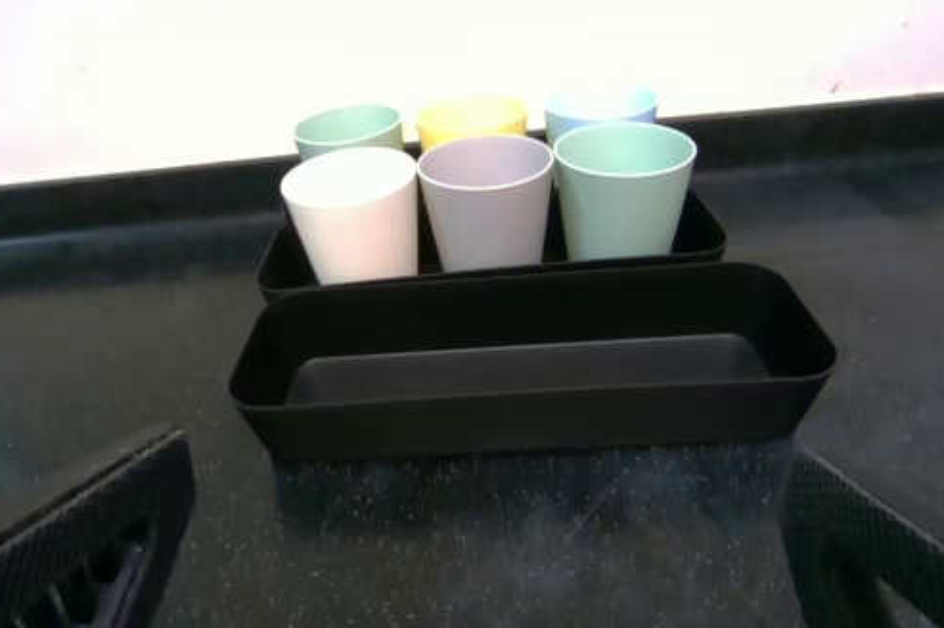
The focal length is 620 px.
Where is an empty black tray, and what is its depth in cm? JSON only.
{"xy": [537, 370], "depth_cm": 32.8}
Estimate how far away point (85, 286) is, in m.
0.461
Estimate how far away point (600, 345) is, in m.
0.336
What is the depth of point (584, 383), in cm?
31.7
